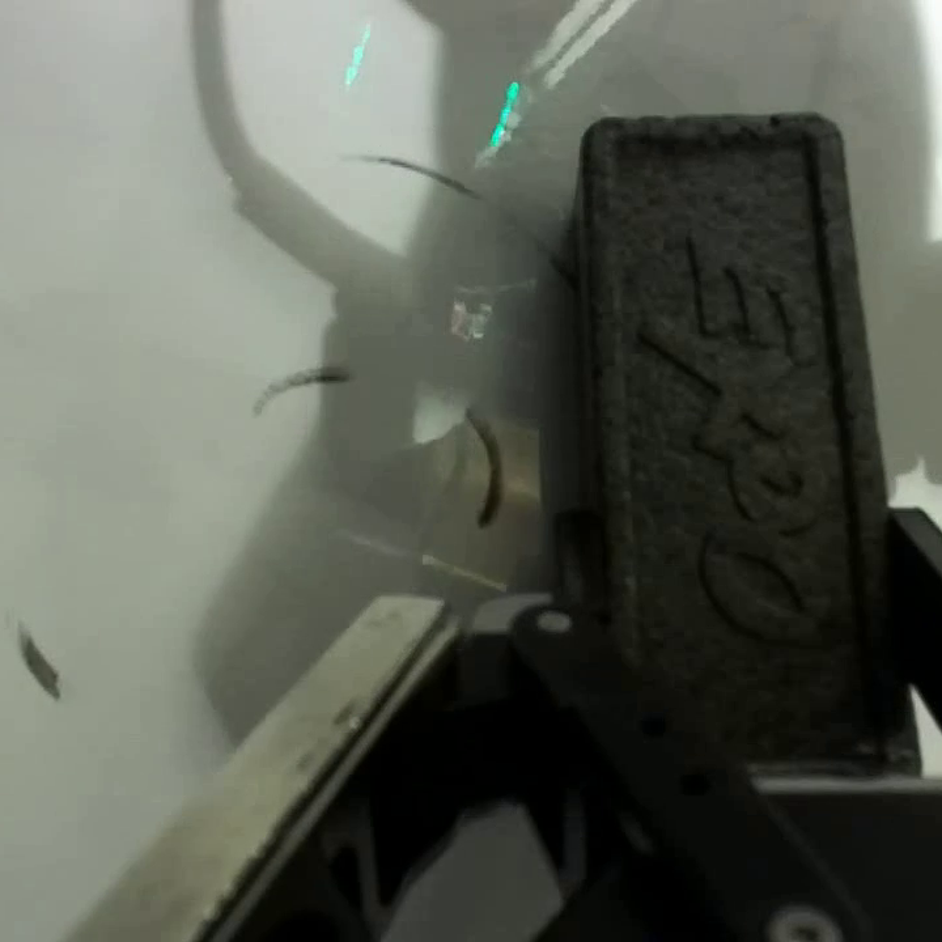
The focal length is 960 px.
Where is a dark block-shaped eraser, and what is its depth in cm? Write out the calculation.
Location: (733, 453)
Endpoints: (693, 117), (767, 761)
Span in pixels = √((767 − 693)² + (761 − 117)²) = 648 px
Actual span ≈ 11.0 cm
Depth = focal length × actual span / span in pixels = 960 × 11.0 / 648 = 16.3 cm
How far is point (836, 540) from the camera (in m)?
0.15
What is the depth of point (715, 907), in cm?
7.1
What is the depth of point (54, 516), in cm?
17.4
